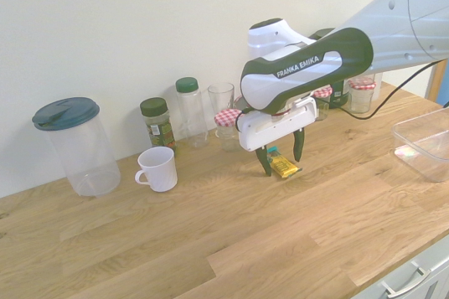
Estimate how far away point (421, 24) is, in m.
0.365
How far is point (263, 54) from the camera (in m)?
0.630
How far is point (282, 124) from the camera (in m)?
0.746
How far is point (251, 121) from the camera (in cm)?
70.0
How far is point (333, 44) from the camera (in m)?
0.425
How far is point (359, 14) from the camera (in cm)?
41.6
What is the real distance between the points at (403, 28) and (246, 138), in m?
0.395
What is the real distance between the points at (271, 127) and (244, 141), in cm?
7.1
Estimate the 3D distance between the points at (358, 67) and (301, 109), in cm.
33.8
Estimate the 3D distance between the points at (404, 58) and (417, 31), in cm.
3.8
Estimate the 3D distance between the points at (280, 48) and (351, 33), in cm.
22.7
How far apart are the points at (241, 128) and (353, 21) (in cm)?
34.8
